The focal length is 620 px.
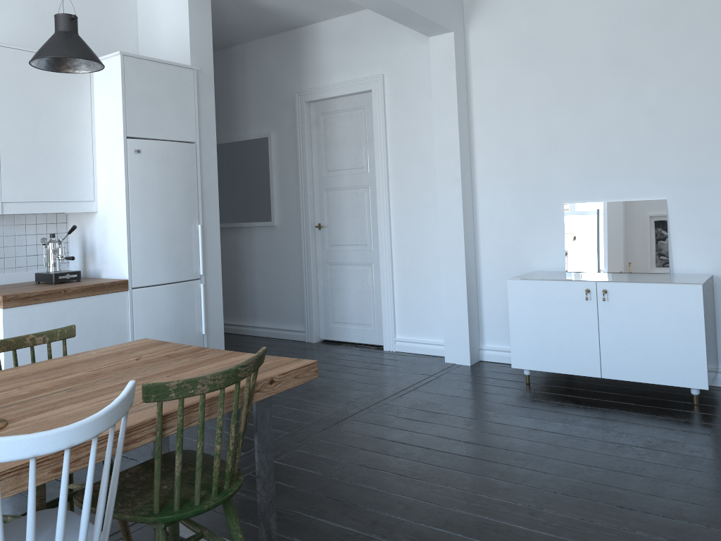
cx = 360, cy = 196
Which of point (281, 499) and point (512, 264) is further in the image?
point (512, 264)

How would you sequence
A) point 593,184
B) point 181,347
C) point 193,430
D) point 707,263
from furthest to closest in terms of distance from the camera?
point 593,184 → point 707,263 → point 193,430 → point 181,347

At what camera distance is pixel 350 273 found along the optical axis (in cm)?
586

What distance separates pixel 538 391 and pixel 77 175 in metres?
3.39

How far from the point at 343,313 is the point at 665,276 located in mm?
3520

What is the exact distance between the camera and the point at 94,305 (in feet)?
12.6

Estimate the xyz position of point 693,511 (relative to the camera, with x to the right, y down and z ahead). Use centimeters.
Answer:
(132, 125, 246)

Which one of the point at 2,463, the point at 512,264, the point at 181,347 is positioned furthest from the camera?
the point at 512,264

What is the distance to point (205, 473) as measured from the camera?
6.43 ft

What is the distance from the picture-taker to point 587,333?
4004 millimetres

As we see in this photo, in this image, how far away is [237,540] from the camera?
6.30 ft

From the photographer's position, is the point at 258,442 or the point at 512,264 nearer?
the point at 258,442

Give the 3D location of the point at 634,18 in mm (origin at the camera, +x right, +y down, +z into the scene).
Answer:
(1926, -1249, 4354)

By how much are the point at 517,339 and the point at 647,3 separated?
2.49 m

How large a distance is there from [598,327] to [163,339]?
288cm

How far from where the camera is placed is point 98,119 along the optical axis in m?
4.22

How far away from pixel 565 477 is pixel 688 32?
9.89 feet

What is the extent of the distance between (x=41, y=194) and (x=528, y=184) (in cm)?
343

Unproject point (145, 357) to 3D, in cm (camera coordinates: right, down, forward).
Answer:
(-85, 63, 244)

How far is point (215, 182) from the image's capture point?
4.77 m

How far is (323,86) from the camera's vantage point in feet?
19.5

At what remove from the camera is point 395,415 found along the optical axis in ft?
12.4

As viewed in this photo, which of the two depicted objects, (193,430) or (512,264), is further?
(512,264)
